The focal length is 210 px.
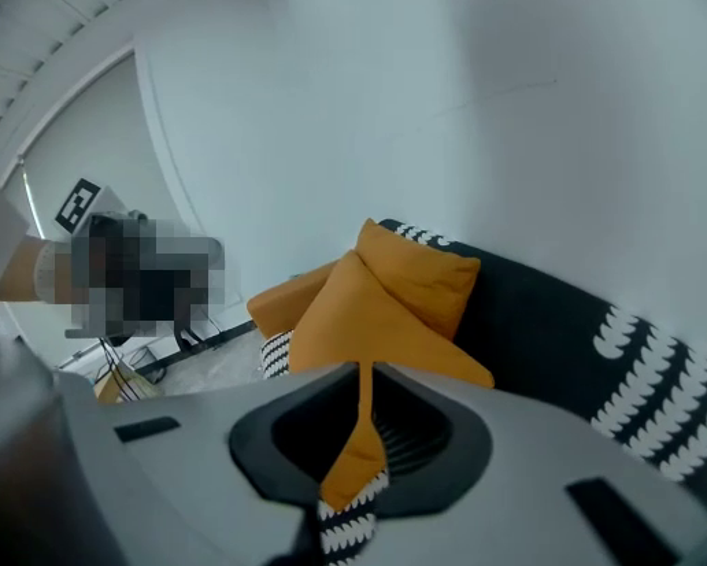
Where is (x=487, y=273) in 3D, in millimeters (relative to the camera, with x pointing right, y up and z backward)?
(252, 14, -349)

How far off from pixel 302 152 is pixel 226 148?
0.462m

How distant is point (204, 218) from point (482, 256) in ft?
4.768

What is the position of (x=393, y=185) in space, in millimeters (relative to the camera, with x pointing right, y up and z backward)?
(130, 314, -616)

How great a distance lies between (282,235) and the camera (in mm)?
1289

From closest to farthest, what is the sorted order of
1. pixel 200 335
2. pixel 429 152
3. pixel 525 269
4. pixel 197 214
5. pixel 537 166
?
pixel 537 166, pixel 525 269, pixel 429 152, pixel 197 214, pixel 200 335

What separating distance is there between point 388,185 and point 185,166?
124.2cm

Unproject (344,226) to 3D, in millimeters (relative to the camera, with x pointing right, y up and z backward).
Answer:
(-62, 380, -1365)

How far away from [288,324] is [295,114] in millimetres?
1186

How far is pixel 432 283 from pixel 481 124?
292 millimetres

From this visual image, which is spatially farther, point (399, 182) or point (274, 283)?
point (274, 283)

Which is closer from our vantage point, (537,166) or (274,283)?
(537,166)

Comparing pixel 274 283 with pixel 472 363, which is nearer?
pixel 472 363

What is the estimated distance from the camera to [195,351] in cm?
143.8

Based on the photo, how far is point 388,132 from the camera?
494mm

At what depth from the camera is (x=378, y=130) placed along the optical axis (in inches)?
21.09

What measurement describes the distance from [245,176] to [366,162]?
81.2cm

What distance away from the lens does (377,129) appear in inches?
21.09

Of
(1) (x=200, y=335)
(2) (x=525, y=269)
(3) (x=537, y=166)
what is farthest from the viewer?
(1) (x=200, y=335)

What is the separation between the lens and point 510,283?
12.04 inches

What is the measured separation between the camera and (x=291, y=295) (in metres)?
0.807

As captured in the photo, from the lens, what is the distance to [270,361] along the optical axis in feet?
2.329

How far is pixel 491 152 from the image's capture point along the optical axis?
0.857 feet
